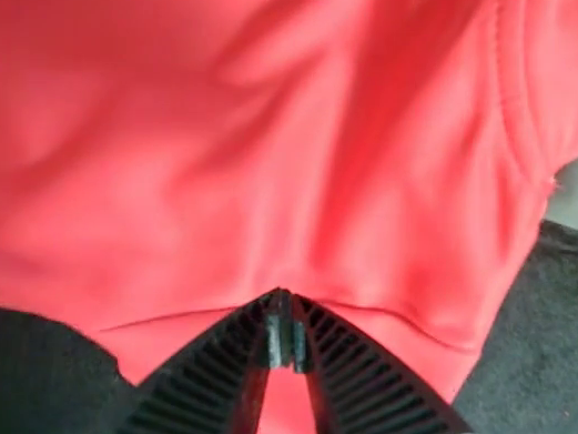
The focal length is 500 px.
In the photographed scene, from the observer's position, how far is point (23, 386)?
0.210 m

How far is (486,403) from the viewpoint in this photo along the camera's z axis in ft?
0.690

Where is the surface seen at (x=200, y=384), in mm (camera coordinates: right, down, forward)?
(-17, 31, 95)

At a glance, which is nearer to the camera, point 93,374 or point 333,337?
point 333,337

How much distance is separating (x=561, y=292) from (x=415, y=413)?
0.469 ft

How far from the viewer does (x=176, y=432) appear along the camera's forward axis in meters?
0.084

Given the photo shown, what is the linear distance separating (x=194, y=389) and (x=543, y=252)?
158 mm

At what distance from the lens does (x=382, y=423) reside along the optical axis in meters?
0.085

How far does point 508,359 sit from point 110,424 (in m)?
0.173

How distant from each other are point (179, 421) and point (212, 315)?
0.094 m

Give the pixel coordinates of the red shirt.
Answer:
(291, 132)

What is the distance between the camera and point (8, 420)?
21.3cm

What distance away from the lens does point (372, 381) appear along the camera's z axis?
0.095 metres

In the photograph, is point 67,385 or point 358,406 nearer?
point 358,406

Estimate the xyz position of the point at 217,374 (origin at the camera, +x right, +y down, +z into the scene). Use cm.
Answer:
(-1.4, 3.0, 9.8)

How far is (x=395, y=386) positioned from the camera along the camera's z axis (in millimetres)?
93

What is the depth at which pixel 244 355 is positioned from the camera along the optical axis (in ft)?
0.340
